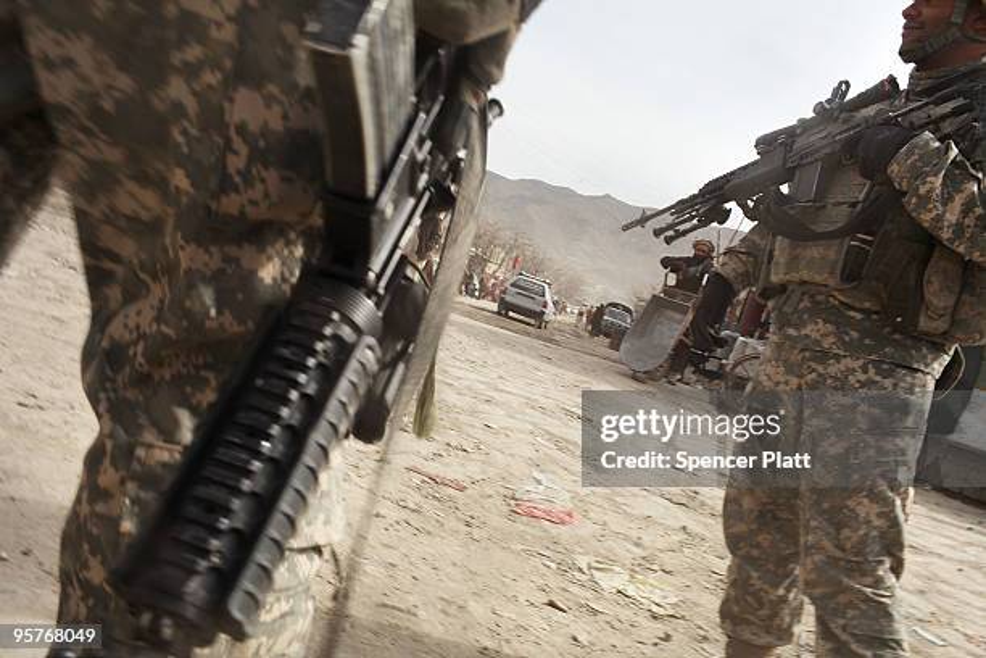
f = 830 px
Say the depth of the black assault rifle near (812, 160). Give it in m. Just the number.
1.90
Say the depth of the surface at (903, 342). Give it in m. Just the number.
1.48
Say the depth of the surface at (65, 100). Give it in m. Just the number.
0.94
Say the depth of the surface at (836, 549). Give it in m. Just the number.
1.37
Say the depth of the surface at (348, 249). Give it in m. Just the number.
0.90
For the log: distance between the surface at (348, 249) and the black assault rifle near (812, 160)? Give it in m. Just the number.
1.37
